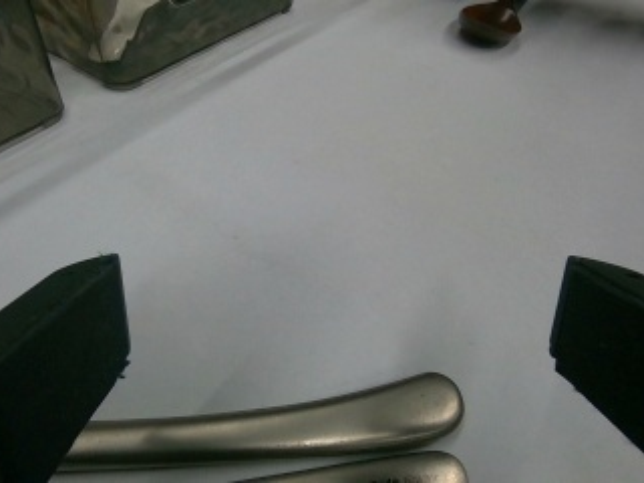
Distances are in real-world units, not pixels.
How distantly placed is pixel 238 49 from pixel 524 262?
0.188m

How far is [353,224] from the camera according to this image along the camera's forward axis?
176mm

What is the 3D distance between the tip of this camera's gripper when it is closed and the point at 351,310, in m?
0.040

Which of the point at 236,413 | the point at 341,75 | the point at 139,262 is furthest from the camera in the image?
the point at 341,75

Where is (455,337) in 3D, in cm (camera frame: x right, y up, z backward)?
(4.5, -3.2, -15.0)

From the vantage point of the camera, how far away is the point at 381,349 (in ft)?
0.466

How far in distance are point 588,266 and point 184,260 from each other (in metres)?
0.119

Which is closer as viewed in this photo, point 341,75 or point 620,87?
point 341,75

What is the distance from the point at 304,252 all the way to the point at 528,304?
84 mm

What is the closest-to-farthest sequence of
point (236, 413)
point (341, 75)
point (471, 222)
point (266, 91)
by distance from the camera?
point (236, 413)
point (471, 222)
point (266, 91)
point (341, 75)

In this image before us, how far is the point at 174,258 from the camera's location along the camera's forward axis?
151 mm

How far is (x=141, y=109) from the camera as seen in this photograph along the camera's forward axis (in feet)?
0.657

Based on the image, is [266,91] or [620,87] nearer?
[266,91]

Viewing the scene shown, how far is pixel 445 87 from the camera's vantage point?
10.10 inches

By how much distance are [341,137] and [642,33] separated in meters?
0.312

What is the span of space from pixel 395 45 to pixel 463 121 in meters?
0.082

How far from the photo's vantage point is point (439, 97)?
24.9 centimetres

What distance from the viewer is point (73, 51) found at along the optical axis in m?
0.203

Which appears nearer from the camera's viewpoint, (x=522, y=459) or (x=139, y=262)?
(x=522, y=459)

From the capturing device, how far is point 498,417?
13.4 cm

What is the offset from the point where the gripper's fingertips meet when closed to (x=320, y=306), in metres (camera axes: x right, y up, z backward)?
(-0.004, -0.015, -0.035)

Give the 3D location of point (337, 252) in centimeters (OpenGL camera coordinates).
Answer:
(0.5, -0.4, -16.5)

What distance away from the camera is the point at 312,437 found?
0.385ft

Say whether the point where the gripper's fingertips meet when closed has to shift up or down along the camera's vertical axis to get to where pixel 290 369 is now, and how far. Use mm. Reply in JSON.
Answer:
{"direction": "down", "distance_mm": 31}

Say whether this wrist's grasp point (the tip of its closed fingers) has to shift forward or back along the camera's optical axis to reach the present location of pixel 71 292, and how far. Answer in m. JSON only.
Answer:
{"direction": "back", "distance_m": 0.048}

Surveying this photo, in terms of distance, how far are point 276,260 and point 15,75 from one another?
122mm

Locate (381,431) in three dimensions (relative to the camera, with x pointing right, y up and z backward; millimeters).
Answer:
(16, -52, -121)
